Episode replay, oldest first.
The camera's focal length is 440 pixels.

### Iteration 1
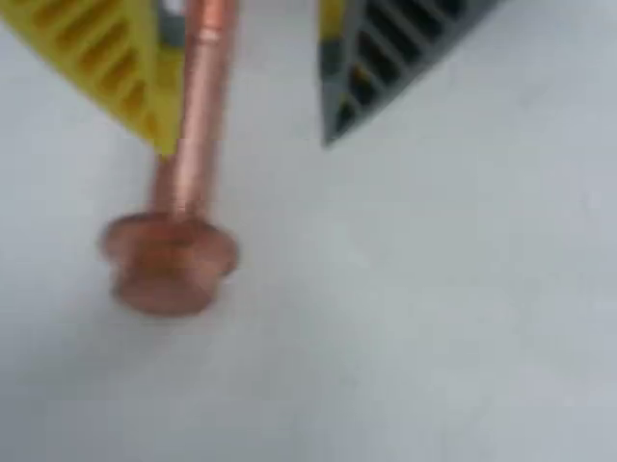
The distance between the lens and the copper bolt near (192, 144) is 14.1 cm.

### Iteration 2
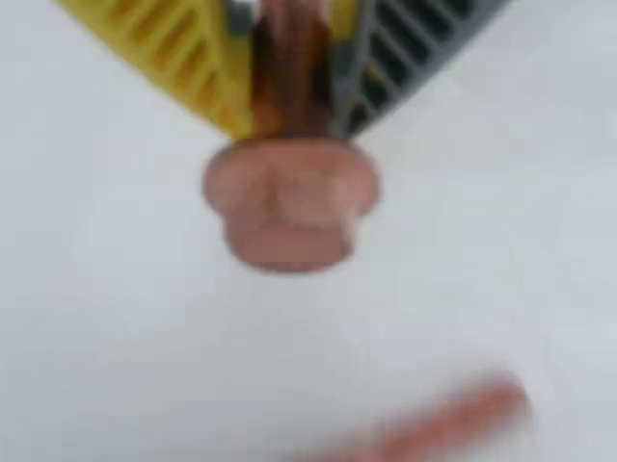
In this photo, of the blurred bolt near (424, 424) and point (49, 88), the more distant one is the blurred bolt near (424, 424).
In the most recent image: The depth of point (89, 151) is 18.1 cm.
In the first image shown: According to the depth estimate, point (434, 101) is 15.2 cm from the camera.

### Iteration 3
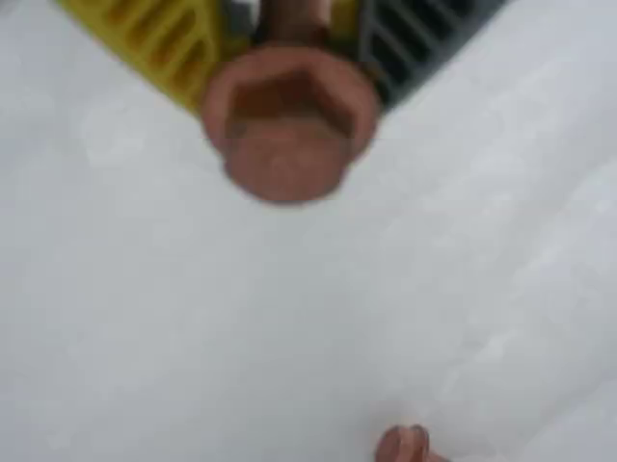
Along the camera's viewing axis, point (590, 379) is 24.7 cm out.
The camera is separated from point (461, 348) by 26.3 cm.

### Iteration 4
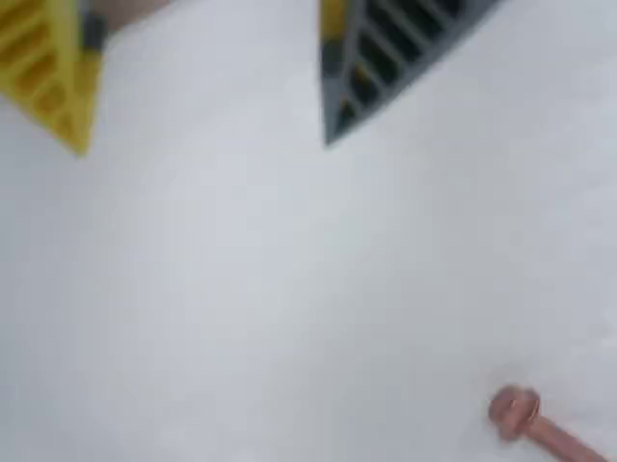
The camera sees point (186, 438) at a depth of 29.4 cm.
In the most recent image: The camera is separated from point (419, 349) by 30.3 cm.
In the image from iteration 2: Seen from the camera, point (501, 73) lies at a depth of 18.9 cm.

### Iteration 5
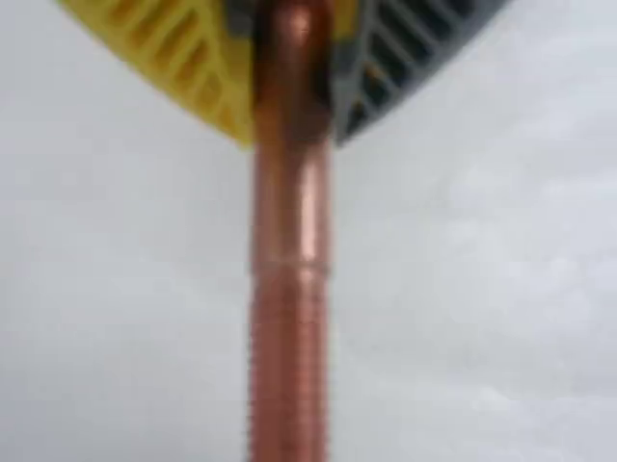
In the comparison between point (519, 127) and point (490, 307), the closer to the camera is point (519, 127).
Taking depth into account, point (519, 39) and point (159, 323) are 20.2 cm apart.
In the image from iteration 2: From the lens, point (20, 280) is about 18.7 cm away.
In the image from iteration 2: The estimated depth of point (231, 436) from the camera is 20.4 cm.
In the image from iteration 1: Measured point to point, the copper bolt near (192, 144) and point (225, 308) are 6.7 cm apart.
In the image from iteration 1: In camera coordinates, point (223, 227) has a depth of 16.2 cm.
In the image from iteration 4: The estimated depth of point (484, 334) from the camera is 30.6 cm.
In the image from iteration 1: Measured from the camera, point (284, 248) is 16.6 cm away.
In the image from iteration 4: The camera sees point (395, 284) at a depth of 31.9 cm.
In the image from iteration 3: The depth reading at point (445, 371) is 26.4 cm.
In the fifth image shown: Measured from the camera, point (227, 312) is 21.4 cm away.
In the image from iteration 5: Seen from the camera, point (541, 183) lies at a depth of 19.5 cm.
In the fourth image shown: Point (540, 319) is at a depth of 30.8 cm.
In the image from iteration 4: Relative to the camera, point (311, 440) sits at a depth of 28.9 cm.
